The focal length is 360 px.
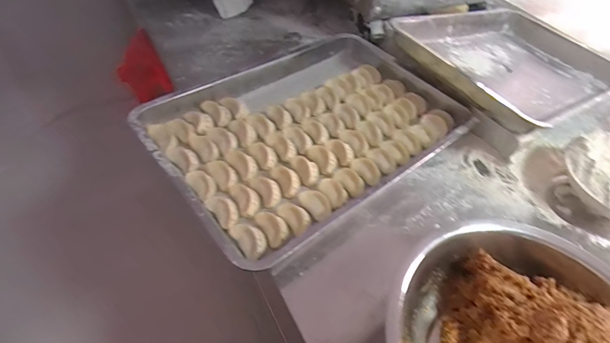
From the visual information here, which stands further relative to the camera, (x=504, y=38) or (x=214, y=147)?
(x=504, y=38)

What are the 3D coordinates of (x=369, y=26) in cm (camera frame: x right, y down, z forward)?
(14.0, -31.6, 77.8)

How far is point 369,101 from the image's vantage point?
65.6cm

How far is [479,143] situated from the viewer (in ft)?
2.085

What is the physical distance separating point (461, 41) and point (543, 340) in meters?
0.686

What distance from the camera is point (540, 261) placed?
1.509 feet

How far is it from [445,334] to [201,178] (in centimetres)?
36.5

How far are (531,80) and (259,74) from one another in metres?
0.565

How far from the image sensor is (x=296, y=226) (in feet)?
1.552

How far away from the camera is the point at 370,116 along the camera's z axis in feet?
2.073

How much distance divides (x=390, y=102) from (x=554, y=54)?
0.517 metres

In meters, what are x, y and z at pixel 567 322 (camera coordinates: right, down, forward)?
(0.244, 0.140, 0.332)

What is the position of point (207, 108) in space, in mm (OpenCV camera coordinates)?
(-165, -106, 603)

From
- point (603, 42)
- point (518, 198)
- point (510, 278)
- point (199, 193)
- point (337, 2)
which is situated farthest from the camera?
point (603, 42)

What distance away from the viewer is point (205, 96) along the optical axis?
60.3 cm

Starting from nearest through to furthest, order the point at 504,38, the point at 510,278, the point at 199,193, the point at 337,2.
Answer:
the point at 510,278 → the point at 199,193 → the point at 504,38 → the point at 337,2

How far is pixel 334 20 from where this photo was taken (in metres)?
0.998

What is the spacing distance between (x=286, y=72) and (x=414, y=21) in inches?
10.81

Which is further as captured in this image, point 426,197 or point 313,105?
point 313,105

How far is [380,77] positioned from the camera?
27.86 inches

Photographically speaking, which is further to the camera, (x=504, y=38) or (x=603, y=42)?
(x=603, y=42)

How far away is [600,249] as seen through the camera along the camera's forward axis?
50.7 cm

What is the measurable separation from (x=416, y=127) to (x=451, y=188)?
0.126 meters
